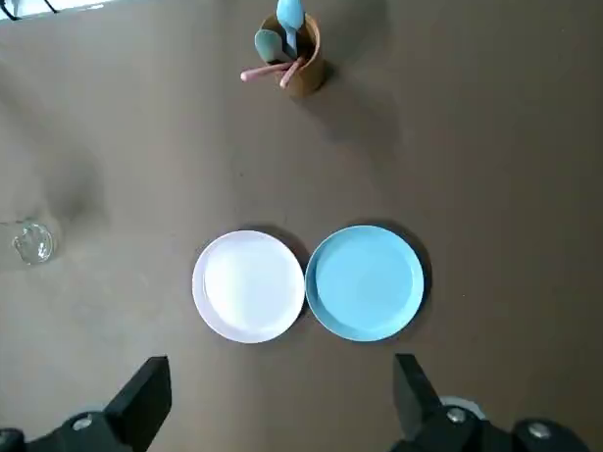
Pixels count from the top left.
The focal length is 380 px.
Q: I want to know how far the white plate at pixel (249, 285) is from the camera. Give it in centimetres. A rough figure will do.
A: The camera is 62 centimetres from the white plate at pixel (249, 285).
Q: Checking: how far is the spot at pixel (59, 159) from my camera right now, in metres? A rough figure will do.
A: Estimated at 0.65 metres.
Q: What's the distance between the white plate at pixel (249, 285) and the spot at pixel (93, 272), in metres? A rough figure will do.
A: ~0.28 metres
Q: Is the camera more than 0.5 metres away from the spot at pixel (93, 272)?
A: Yes
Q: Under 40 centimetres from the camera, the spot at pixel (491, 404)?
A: No
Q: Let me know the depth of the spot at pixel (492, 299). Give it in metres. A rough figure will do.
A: 0.59 metres, roughly.
